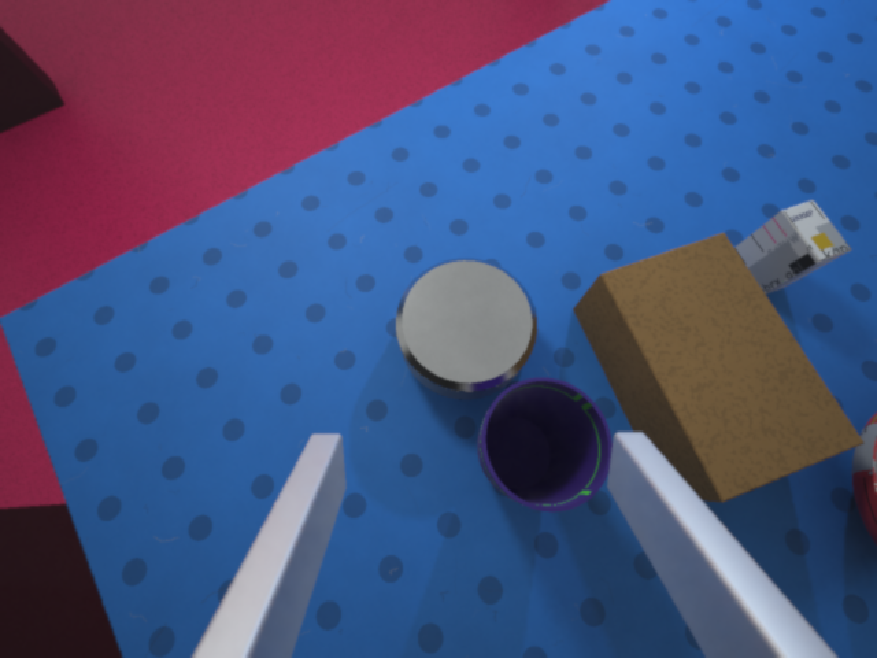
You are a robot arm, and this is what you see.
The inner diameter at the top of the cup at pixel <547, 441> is 0.05 metres.
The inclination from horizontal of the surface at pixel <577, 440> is 86°.
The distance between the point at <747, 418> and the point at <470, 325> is 0.15 metres.
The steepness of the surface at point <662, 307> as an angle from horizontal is 0°.
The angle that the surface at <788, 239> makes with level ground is 90°.
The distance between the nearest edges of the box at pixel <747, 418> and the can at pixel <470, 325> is 0.03 metres.
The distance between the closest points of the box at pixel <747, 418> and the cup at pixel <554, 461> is 0.05 metres.
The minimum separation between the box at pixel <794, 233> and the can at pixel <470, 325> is 0.16 metres.
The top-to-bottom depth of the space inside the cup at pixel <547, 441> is 0.08 metres.
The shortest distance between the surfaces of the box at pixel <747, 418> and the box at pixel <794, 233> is 0.04 metres.
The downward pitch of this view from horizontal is 71°.
